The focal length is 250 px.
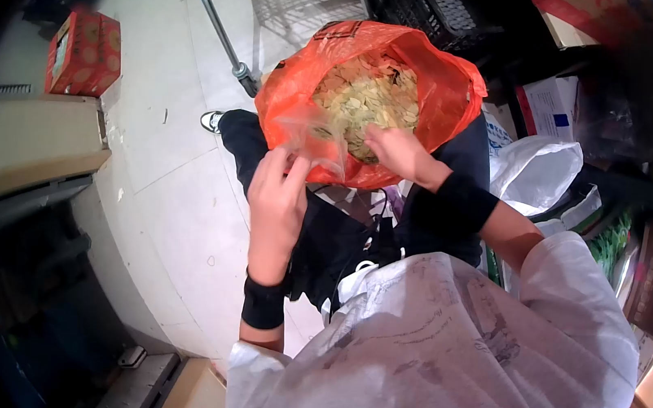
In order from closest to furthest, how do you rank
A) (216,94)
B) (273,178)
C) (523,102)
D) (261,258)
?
(273,178), (261,258), (523,102), (216,94)

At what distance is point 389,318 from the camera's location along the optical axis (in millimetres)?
342

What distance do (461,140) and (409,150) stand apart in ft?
0.500

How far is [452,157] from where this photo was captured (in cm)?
46.2

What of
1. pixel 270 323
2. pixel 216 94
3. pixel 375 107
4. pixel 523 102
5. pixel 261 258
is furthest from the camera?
pixel 216 94

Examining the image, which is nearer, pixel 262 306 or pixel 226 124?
pixel 262 306

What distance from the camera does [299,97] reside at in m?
0.459

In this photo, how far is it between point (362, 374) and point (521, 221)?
12.30 inches

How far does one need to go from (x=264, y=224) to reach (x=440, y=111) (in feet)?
1.491

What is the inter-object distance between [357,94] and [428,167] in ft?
0.998

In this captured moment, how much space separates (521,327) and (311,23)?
1207 millimetres

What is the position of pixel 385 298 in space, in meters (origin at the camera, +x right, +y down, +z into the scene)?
(0.097, 0.157, 0.385)

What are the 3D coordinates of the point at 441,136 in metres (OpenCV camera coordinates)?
(0.243, -0.146, 0.481)

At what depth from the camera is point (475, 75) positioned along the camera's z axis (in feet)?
1.027

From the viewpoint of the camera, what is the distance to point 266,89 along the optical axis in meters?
0.567

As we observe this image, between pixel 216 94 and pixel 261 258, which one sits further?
pixel 216 94

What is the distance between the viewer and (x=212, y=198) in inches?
42.84

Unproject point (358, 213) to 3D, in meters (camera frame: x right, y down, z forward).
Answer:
(0.133, 0.040, 1.035)

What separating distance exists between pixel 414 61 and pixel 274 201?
558mm

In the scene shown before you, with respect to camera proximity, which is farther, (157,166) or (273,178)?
(157,166)

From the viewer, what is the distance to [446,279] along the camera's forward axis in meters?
0.299

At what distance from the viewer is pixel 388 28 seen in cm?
37.5

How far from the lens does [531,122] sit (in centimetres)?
74.1
